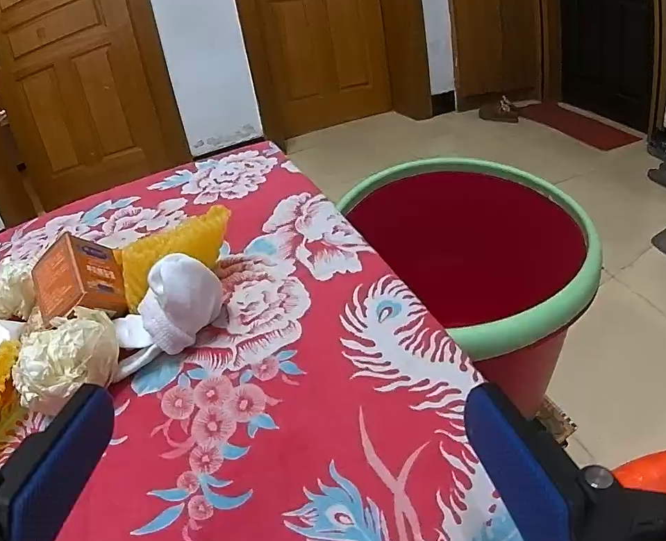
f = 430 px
Question: how far the surface at x=57, y=473 from the surface at x=435, y=356
Use meters.
Answer: approximately 0.19 metres

Question: The surface at x=435, y=356 or the surface at x=393, y=32: which one is farther away from the camera?
Answer: the surface at x=393, y=32

Question: Depth estimate for the surface at x=337, y=146, please. Use meters.
Answer: approximately 2.04 metres

Question: Checking: how far is the surface at x=410, y=62 from my camera right now, in meters?
Answer: approximately 2.13 metres

Question: Need depth of the surface at x=57, y=473 from the camera. Use meters.
Answer: approximately 0.07 metres

Question: What is the Euclidean distance between the surface at x=410, y=62 and the surface at x=337, y=146, in meters?
Answer: approximately 0.68 metres

Question: Give me the direct distance from the surface at x=543, y=117 to the surface at x=393, y=32. Use meters.
Answer: approximately 0.99 metres

